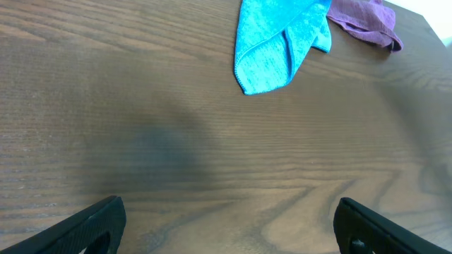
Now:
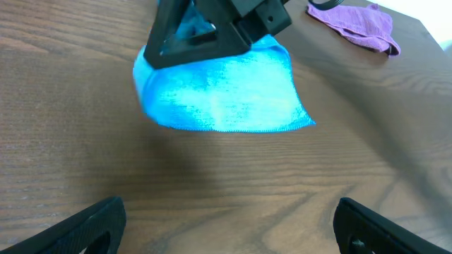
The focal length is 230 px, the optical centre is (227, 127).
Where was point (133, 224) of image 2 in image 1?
[132, 216]
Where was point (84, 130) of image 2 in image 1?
[82, 120]
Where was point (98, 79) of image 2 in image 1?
[97, 69]
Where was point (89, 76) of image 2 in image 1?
[87, 66]
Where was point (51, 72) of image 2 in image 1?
[49, 61]
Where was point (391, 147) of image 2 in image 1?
[391, 143]
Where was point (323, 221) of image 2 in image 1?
[323, 215]
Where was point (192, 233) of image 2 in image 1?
[191, 226]
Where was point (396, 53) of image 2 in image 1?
[399, 48]
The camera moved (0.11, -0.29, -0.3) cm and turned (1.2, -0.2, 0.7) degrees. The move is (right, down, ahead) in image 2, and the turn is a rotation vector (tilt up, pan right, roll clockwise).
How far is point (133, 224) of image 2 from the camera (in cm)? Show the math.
Same point in image 1: (132, 216)
Lens distortion: small
Corrected for the turn = (132, 216) rotated by (-1.2, 0.2, -0.7) degrees = (133, 223)
Shift in y = 223 − 224 = -1 px, too small to triangulate
Estimated depth ≈ 19.4 cm
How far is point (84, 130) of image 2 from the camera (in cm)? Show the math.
Same point in image 1: (82, 120)
Lens distortion: small
Corrected for the turn = (82, 120) rotated by (-1.2, 0.2, -0.7) degrees = (83, 127)
Shift in y = 127 − 130 = -3 px, too small to triangulate
Estimated depth ≈ 21.2 cm
